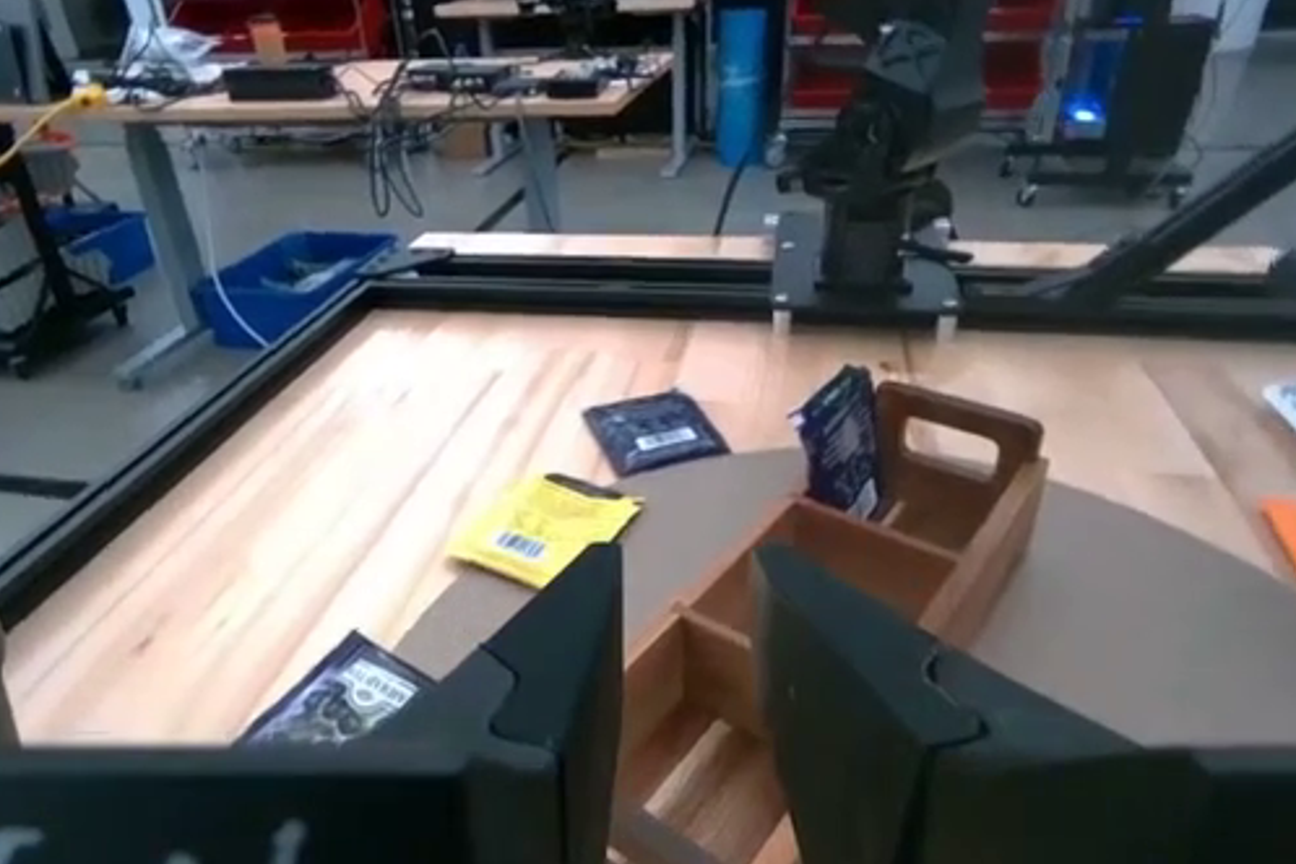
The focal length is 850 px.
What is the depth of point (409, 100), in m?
1.823
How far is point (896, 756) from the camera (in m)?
0.064
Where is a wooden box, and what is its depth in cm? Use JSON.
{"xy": [714, 742], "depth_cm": 27.8}
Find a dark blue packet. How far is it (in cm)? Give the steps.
Position in the image: (649, 430)
Opposite edges: (599, 443), (709, 419)
Size in the image = √((709 - 599)² + (443 - 419)²) = 113 px
Real size ≈ 6.3 cm
Depth = focal length × real size / size in the image = 850 × 6.3 / 113 = 47.4 cm
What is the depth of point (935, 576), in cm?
29.6
